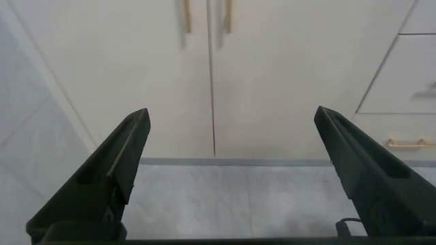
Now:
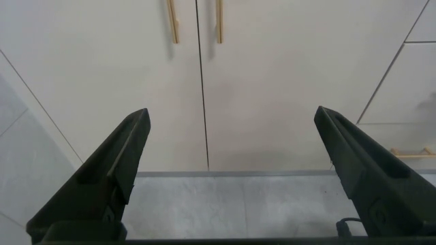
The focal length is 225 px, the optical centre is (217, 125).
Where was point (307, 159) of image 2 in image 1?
[309, 148]
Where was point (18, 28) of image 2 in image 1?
[50, 19]
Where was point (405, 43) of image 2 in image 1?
[399, 35]
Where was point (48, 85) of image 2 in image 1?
[71, 72]
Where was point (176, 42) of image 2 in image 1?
[189, 32]
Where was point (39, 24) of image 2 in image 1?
[68, 15]
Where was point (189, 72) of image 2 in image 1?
[200, 61]
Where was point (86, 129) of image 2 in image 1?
[103, 115]
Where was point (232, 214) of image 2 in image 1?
[236, 200]
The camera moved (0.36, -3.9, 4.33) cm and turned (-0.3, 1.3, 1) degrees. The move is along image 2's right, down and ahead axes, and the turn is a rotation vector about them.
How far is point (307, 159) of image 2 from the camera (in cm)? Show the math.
In image 1: (309, 148)
Lens distortion: small
Without the rotation = (309, 148) rotated by (0.3, -1.3, -1) degrees = (303, 145)
Parallax in y = 145 - 159 = -14 px
Pixels from centre = 145 - 125 = 20 px
Depth = (focal length · move down - pixels from centre · move ahead) / parallax = (225 · (-3.9) - 20 · 4.33) / (-14) = (-877.5 - 86.6) / (-14) = -964.1 / (-14) = 68.9 cm
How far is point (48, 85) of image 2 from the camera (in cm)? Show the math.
In image 1: (71, 72)
Lens distortion: small
Without the rotation = (71, 72) rotated by (0.3, -1.3, -1) degrees = (63, 73)
Parallax in x = 63 - 48 = 15 px
Pixels from centre = 63 - 217 = -154 px
Depth = (focal length · move right - pixels from centre · move ahead) / parallax = (225 · 0.36 - (-154) · 4.33) / 15 = (81 - (-666.82)) / 15 = 747.82 / 15 = 49.9 cm
